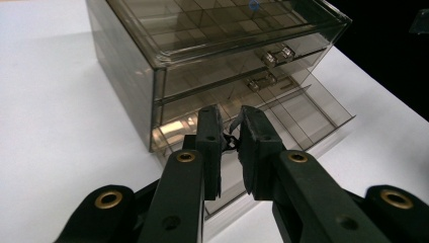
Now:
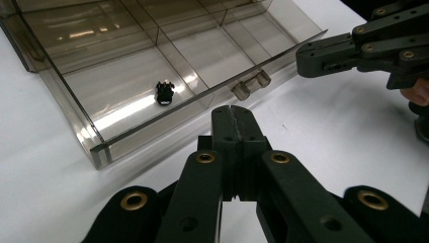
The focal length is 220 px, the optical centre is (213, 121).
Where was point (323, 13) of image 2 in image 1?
[351, 87]
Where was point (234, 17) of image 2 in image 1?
[279, 98]
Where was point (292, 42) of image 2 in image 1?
[325, 117]
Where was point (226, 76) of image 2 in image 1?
hidden
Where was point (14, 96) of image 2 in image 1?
[142, 170]
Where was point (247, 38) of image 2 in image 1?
[289, 117]
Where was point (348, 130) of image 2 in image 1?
hidden
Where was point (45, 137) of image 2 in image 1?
hidden
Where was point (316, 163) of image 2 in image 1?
hidden
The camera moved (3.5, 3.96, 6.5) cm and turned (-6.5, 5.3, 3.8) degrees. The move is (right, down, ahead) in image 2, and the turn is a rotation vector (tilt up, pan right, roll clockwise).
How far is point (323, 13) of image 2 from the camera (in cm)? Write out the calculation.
Match in image 1: (351, 87)
Lens distortion: small
Without the rotation = (351, 87) rotated by (6.5, -5.3, -3.8) degrees = (324, 55)
Parallax in y = 55 - 13 = 42 px
Pixels from centre = 55 - 121 = -66 px
Depth = (focal length · move down - pixels from centre · move ahead) / parallax = (220 · 3.96 - (-66) · 6.5) / 42 = (871.2 - (-429)) / 42 = 1300.2 / 42 = 31.0 cm
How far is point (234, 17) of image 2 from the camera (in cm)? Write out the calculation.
Match in image 1: (279, 98)
Lens distortion: small
Without the rotation = (279, 98) rotated by (6.5, -5.3, -3.8) degrees = (256, 70)
Parallax in y = 70 - 17 = 53 px
Pixels from centre = 70 - 121 = -51 px
Depth = (focal length · move down - pixels from centre · move ahead) / parallax = (220 · 3.96 - (-51) · 6.5) / 53 = (871.2 - (-331.5)) / 53 = 1202.7 / 53 = 22.7 cm
